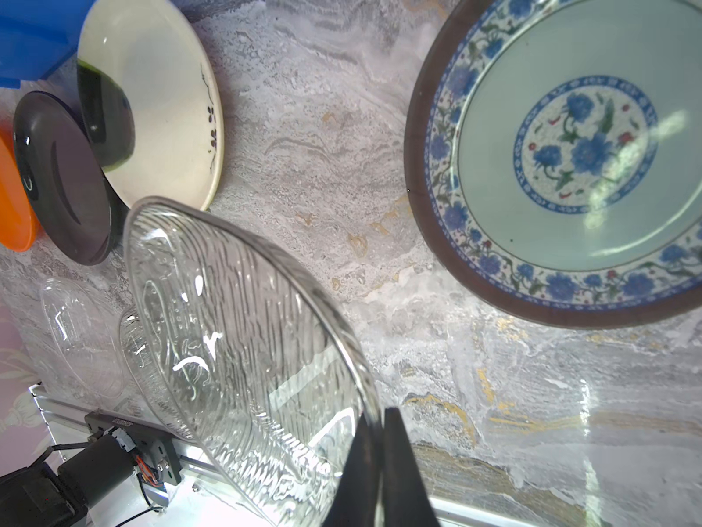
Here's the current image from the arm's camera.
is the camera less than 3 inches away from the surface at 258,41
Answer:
No.
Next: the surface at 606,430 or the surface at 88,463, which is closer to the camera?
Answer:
The surface at 606,430.
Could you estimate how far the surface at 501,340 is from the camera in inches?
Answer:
6.6 inches.
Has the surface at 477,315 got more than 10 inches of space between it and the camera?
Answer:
No.
